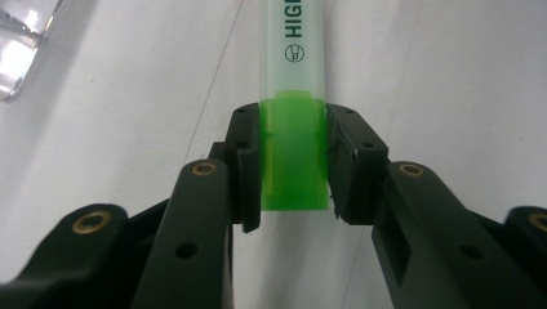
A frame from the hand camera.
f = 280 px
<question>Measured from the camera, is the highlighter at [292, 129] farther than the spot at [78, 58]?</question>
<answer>no</answer>
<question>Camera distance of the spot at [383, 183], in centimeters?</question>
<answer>I'd estimate 7.8 centimeters.</answer>
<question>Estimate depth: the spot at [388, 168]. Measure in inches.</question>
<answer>It's 3.1 inches away.</answer>
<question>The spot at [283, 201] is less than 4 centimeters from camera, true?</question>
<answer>no</answer>
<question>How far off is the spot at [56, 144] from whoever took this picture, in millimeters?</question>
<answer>About 154 millimeters from the camera.</answer>
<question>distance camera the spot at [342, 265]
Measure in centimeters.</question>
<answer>Roughly 12.7 centimeters from the viewpoint.</answer>
